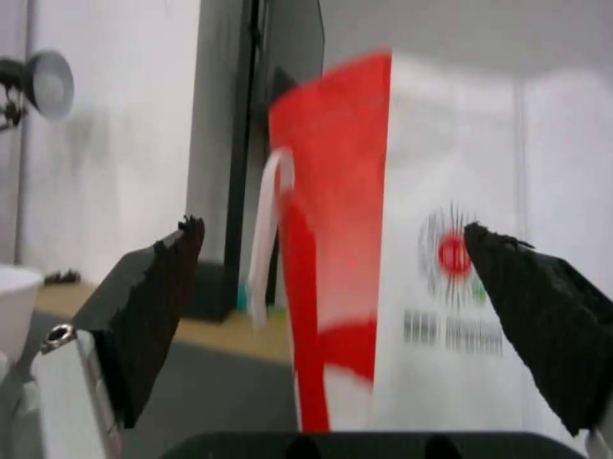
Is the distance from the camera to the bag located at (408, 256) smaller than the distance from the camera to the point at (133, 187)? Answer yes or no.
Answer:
yes
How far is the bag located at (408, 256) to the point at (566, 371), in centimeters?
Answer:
approx. 10.9 centimeters
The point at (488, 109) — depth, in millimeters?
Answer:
approx. 182 millimeters
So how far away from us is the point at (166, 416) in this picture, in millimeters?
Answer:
approx. 393 millimeters
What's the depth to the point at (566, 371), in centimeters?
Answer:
approx. 8.0 centimeters
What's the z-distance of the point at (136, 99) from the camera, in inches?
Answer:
approx. 35.2 inches
